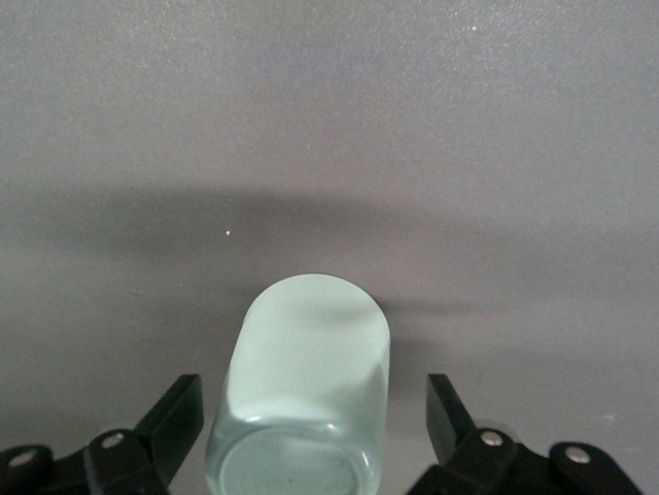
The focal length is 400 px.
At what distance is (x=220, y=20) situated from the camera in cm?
16.1

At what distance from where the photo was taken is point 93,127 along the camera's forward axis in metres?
0.175

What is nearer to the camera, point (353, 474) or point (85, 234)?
point (353, 474)

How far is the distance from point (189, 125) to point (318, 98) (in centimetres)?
5.8

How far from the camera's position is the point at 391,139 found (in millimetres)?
172

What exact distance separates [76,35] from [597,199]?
23.5cm

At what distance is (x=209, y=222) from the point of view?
0.609 ft

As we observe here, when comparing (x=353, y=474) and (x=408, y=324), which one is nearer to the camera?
(x=353, y=474)

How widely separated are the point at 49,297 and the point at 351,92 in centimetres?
18.0

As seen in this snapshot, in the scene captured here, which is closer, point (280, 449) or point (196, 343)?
point (280, 449)

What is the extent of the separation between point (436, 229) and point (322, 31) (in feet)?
0.318

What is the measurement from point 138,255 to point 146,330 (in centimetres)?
4.1

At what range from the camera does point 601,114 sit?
0.166 m

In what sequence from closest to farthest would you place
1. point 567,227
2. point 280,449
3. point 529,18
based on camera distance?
point 280,449 < point 529,18 < point 567,227

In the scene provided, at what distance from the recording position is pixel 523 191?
0.176 meters

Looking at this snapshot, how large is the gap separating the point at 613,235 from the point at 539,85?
7.7cm

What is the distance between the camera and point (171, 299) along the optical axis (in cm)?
19.8

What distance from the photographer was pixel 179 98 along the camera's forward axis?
0.171 meters

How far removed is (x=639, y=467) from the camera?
216 millimetres

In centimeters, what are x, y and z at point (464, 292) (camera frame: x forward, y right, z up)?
(19.1, 6.4, -2.1)

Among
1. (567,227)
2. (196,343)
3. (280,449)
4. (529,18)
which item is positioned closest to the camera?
(280,449)

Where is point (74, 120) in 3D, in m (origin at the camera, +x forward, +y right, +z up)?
(0.175, -0.114, 0.057)

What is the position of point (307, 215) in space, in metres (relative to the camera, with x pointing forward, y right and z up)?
(0.183, -0.011, 0.016)
